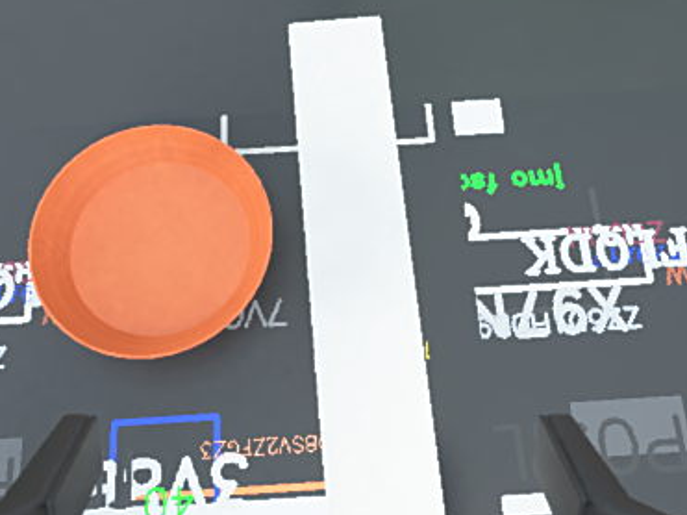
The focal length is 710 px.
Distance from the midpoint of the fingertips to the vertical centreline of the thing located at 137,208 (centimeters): 13.1
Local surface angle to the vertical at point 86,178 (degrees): 35
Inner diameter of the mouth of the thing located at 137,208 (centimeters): 11.2
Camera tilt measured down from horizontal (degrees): 74
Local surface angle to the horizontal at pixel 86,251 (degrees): 0
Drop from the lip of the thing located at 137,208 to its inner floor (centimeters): 1.8
